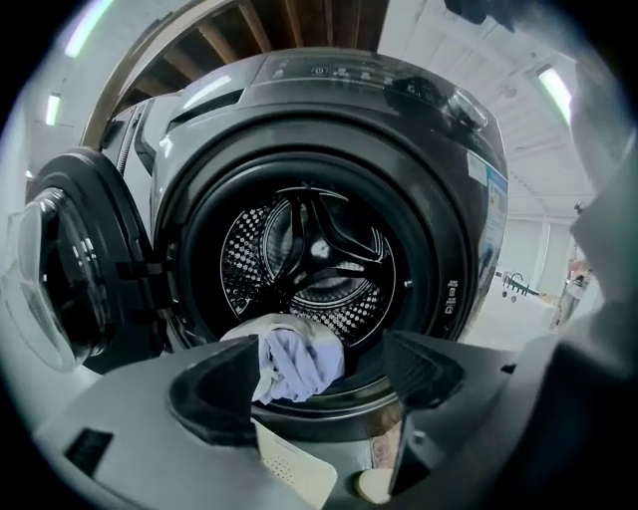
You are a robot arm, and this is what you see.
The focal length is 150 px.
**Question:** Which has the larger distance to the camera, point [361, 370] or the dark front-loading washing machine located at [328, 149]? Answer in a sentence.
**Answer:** Between point [361, 370] and the dark front-loading washing machine located at [328, 149], the object deeper in the scene is point [361, 370].

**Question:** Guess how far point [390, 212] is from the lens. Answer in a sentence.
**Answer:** The distance between the camera and point [390, 212] comes out to 15.3 centimetres.

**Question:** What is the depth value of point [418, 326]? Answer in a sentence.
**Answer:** Seen from the camera, point [418, 326] lies at a depth of 17.6 centimetres.

